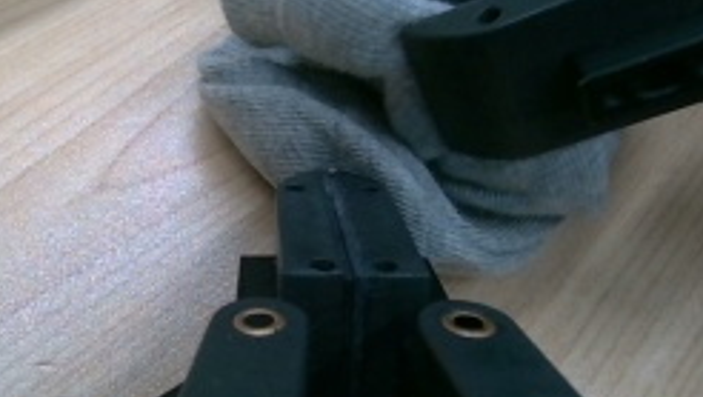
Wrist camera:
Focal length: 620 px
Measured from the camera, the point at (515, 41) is 0.077 metres away.
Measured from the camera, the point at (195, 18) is 0.138 metres away.
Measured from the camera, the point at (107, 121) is 0.118 metres away.
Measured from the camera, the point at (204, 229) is 0.112 metres away.
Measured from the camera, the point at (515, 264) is 0.118 metres away.
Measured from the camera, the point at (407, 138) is 0.096 metres away.
